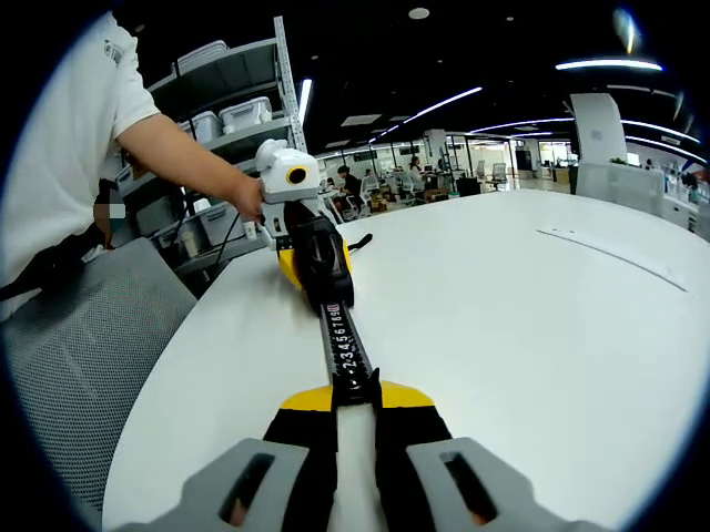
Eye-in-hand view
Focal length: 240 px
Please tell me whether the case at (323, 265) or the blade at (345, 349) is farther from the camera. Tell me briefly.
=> The case is the farther one.
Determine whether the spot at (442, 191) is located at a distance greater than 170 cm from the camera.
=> Yes.
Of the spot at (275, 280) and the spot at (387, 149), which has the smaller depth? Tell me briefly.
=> The spot at (275, 280) is closest.
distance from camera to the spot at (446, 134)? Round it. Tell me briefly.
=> The spot at (446, 134) sits about 488 cm away.
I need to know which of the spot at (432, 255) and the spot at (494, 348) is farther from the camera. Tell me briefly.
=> My answer is the spot at (432, 255).
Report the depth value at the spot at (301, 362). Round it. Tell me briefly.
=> Depth: 16 cm.
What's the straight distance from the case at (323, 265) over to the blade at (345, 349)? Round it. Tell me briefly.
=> Approximately 9 cm.
